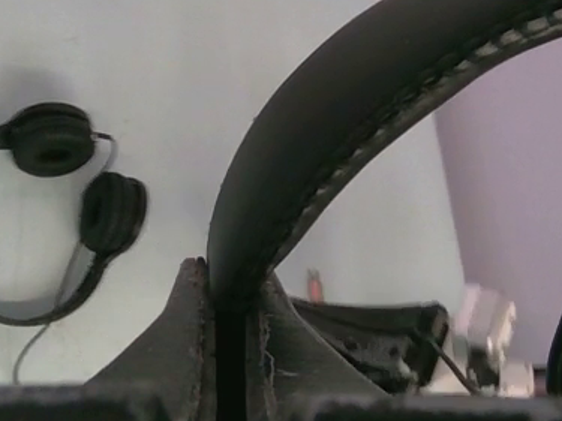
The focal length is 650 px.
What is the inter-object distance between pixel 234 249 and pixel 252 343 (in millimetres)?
17

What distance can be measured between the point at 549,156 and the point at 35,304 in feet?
2.295

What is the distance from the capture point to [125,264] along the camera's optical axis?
580 mm

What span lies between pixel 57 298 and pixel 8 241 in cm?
6.2

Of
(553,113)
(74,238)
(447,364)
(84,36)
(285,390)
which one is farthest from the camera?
(553,113)

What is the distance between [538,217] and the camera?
0.905 meters

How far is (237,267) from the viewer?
10.6 cm

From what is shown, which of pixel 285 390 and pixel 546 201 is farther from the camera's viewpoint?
pixel 546 201

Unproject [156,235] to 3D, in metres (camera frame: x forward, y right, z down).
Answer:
(0.609, -0.119, 0.024)

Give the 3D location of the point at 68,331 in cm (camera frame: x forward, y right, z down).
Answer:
(53.0, -17.8, 10.1)

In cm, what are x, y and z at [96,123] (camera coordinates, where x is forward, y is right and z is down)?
(59.2, -17.3, -8.1)

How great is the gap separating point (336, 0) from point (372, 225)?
1.045ft

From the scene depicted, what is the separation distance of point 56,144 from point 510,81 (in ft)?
2.250

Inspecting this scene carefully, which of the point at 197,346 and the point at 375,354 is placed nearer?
the point at 197,346

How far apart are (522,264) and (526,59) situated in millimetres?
289

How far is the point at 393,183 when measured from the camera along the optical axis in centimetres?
87.8

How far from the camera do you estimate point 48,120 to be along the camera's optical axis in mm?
492

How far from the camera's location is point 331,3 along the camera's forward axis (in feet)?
2.908

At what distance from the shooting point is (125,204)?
0.522m

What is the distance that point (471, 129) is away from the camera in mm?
985

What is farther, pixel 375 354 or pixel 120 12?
pixel 120 12

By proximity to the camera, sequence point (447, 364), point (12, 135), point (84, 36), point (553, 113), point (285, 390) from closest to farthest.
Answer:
point (285, 390) < point (447, 364) < point (12, 135) < point (84, 36) < point (553, 113)

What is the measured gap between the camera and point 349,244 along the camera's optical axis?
0.790 metres
